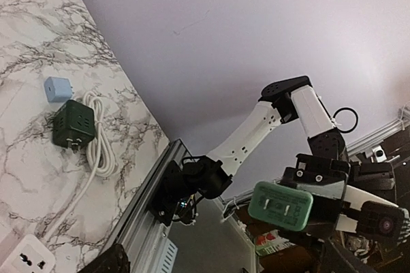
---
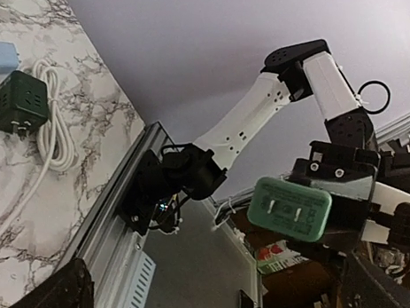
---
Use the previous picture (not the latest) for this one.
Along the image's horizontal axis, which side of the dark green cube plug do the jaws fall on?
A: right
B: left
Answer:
A
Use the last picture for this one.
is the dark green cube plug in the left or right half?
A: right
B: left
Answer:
B
